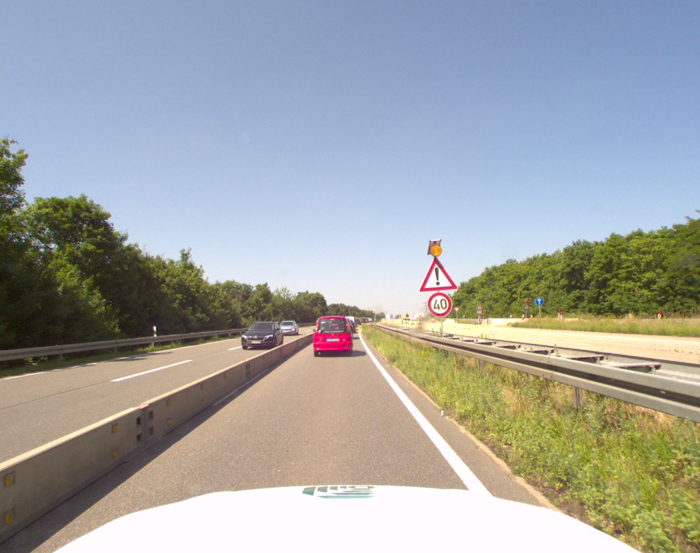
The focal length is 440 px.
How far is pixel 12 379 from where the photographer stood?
39.7 ft

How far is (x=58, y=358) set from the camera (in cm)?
1587

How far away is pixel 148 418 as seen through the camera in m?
5.25

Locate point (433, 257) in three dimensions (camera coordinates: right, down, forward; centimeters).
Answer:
(249, -52, 1364)

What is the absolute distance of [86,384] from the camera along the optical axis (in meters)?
10.7

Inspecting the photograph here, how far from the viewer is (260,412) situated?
7.14 m

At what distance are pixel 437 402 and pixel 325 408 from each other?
190cm

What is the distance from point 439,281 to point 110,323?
1839 centimetres

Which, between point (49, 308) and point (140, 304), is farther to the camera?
point (140, 304)

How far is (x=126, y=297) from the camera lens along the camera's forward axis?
88.6 feet

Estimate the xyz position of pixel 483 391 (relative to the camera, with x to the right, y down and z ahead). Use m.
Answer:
(1.89, 1.63, 6.26)

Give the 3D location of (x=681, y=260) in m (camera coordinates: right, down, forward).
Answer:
(30.33, -1.22, 42.27)

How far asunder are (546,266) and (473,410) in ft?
217

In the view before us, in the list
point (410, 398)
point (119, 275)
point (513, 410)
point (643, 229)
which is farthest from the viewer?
point (643, 229)

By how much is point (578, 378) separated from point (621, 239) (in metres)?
54.3

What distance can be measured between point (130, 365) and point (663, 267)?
51150 millimetres

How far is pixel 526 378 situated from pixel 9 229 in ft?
66.9

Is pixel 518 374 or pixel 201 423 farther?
pixel 518 374

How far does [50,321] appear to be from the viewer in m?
18.2

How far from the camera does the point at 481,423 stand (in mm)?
5528

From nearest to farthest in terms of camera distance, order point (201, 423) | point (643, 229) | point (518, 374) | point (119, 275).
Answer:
point (201, 423) < point (518, 374) < point (119, 275) < point (643, 229)

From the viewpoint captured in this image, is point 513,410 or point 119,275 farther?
point 119,275

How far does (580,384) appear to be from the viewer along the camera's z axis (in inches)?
193
